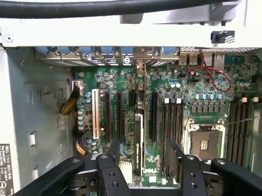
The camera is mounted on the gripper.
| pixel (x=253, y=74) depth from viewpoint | 282 mm |
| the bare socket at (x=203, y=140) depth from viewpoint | 295 mm |
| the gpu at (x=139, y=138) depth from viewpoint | 212 mm |
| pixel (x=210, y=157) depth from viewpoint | 299 mm |
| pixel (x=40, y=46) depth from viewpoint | 123 mm |
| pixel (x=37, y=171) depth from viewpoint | 170 mm |
